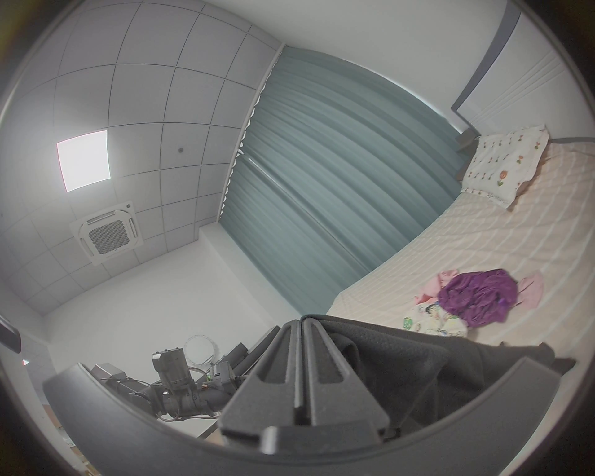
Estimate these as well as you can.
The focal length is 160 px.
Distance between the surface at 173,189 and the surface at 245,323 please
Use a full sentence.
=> The straight-line distance between the surface at 173,189 and the surface at 245,323 is 2.47 metres.
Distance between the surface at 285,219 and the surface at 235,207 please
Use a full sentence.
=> The straight-line distance between the surface at 285,219 and the surface at 235,207 is 1.15 metres.
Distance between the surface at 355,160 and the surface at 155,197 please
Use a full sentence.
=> The straight-line distance between the surface at 355,160 and the surface at 155,197 is 2.60 metres.
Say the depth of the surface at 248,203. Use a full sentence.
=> The photo places the surface at 248,203 at a depth of 2.57 metres.
